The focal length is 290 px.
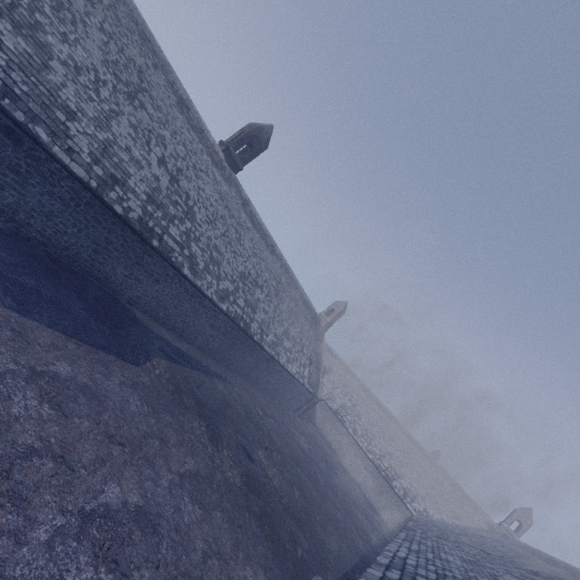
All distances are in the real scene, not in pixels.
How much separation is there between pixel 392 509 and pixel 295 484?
23181mm

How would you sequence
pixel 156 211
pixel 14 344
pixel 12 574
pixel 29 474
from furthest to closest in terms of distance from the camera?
pixel 156 211 > pixel 14 344 > pixel 29 474 > pixel 12 574

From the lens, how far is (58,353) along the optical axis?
25.1ft

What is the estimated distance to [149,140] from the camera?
13.1 metres

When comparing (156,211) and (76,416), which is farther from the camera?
(156,211)

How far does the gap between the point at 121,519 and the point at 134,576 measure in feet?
3.27

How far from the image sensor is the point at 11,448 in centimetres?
507

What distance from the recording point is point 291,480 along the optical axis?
15727 millimetres

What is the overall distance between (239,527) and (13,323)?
8565 mm

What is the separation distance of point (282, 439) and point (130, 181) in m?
17.8

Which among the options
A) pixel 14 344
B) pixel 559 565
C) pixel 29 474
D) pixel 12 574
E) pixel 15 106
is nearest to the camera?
pixel 12 574

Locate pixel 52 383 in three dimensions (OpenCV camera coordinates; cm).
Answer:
(-557, 220, 679)

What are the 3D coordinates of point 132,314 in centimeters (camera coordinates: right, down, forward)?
(-733, 112, 1352)

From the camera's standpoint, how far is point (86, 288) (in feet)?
37.6

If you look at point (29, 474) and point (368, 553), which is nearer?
point (29, 474)

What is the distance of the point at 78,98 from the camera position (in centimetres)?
1026

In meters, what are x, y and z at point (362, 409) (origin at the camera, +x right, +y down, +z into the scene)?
(10.29, 17.02, 41.41)

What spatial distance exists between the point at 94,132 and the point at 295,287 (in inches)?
816

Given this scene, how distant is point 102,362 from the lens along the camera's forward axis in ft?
29.5

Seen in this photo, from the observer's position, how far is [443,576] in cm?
771

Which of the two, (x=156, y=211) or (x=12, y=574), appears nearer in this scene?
(x=12, y=574)

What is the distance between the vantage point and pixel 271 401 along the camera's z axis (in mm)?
25375

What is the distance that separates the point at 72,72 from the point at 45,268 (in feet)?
22.7
